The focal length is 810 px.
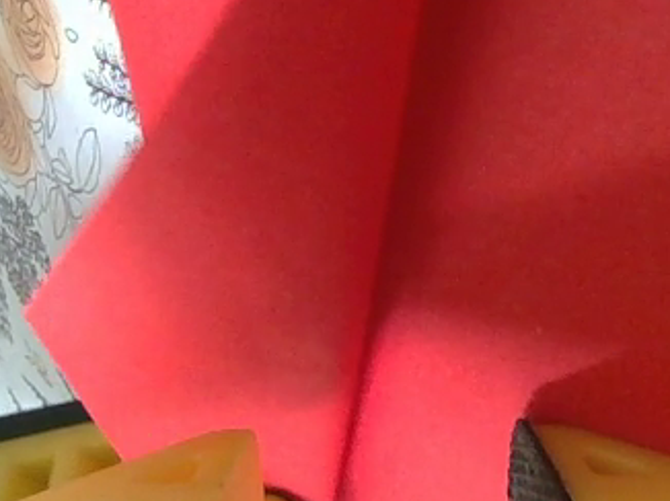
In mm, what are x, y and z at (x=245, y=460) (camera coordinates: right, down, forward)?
(-9, 22, 87)

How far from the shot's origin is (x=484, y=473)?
10.3cm

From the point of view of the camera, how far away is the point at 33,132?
18.1 centimetres

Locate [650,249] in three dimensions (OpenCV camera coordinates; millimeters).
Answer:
(29, 0, 71)

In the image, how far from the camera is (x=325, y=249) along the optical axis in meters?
0.101

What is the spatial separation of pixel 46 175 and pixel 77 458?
75mm

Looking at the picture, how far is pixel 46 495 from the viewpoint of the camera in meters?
0.078

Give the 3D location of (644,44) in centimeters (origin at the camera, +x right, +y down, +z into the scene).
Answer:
(2.6, -1.7, 6.3)

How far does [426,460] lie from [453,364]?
0.062 ft

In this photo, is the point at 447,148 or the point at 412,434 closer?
the point at 447,148

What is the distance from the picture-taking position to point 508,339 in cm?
9.0

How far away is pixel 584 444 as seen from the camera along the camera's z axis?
8.4cm

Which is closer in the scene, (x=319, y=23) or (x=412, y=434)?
(x=319, y=23)

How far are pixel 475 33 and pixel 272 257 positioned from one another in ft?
0.134

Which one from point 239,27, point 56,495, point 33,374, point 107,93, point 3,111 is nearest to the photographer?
point 56,495

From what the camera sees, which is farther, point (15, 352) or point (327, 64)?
point (15, 352)

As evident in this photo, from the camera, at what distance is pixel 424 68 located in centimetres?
8.3

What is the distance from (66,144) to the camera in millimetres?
168

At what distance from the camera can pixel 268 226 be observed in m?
0.101

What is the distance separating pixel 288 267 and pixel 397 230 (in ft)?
0.051

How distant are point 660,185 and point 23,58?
14.2 cm

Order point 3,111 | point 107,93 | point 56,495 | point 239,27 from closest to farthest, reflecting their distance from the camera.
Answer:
point 56,495
point 239,27
point 107,93
point 3,111
